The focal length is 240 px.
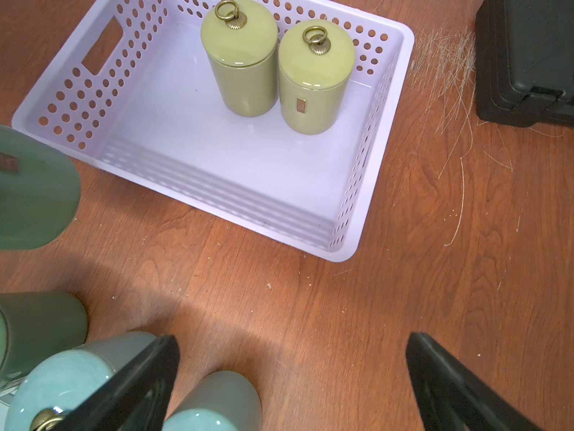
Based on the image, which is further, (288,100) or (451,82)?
(451,82)

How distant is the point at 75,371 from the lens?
0.579ft

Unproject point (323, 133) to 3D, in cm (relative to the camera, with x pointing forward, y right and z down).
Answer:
(31.3, 4.7, -10.0)

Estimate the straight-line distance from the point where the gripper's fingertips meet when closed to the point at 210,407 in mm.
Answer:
126

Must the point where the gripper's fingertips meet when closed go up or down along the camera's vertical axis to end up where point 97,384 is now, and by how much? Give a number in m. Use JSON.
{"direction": "down", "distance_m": 0.061}

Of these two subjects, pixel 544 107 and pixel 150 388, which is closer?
pixel 150 388

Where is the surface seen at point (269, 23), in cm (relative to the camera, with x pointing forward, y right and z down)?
(24.6, -1.8, -18.3)

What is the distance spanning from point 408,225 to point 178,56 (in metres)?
0.37

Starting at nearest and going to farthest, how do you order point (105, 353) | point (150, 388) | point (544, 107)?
point (150, 388) → point (105, 353) → point (544, 107)

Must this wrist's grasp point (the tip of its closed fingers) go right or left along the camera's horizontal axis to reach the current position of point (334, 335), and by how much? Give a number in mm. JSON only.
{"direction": "right", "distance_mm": 47}

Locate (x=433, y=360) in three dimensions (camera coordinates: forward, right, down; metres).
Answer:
(0.080, 0.049, 0.045)

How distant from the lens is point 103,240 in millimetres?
286

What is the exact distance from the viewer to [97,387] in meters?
0.17

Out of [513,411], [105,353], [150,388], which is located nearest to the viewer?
[513,411]

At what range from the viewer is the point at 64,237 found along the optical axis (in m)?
0.29

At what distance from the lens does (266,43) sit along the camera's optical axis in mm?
243

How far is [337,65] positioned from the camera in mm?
232

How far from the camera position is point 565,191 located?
11.54 inches

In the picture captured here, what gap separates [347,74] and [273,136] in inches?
4.51

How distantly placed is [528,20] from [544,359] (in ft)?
1.17

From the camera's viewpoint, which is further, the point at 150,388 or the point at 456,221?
the point at 456,221

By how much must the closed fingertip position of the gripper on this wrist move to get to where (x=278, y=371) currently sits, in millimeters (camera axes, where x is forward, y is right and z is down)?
(158, -13, 102)

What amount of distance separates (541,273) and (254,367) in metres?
0.34

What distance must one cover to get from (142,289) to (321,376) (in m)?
0.21

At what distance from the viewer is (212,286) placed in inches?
10.77

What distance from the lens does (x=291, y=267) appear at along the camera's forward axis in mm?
277

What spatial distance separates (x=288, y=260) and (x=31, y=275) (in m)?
0.28
